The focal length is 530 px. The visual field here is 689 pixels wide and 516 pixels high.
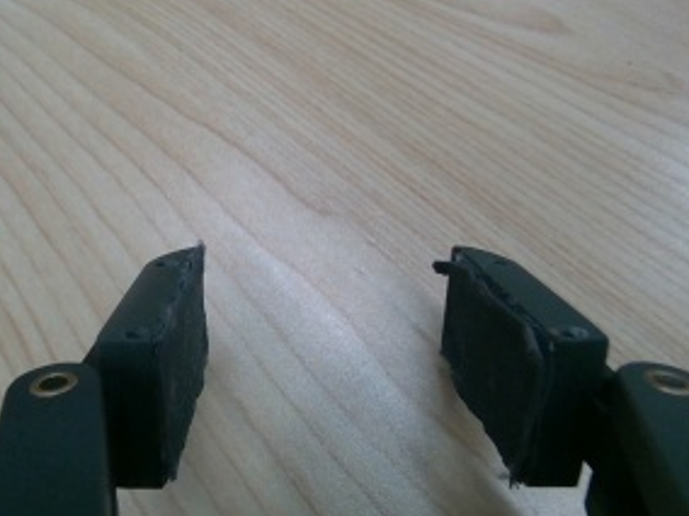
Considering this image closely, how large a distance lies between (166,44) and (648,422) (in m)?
0.156

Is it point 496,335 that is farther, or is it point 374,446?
point 374,446

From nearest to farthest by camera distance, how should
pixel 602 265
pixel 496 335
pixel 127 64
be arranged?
pixel 496 335
pixel 602 265
pixel 127 64

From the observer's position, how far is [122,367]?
0.064 m

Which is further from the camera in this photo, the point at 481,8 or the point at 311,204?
the point at 481,8

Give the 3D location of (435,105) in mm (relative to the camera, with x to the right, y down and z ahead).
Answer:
(24, -42, 147)

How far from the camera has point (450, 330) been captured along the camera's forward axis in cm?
10.5

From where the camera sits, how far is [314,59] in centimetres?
15.5

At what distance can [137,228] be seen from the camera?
126 mm

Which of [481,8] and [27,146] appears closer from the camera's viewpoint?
[27,146]

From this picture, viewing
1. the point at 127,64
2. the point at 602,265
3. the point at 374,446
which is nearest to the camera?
the point at 374,446

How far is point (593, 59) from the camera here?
6.12 inches

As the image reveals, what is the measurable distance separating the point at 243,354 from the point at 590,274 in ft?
0.256

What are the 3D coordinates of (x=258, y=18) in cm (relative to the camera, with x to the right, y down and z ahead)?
(-2.8, -7.6, 16.4)

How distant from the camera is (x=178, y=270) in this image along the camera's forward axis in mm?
82

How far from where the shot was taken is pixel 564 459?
74 mm

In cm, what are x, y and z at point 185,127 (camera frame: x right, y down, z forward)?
(-4.4, -3.6, 14.2)

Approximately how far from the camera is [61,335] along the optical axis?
0.112 metres

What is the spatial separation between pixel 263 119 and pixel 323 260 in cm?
4.7

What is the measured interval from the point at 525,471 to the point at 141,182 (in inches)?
4.26

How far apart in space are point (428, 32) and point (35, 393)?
0.146m

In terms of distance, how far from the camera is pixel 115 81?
0.151m

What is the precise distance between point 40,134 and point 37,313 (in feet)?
0.187
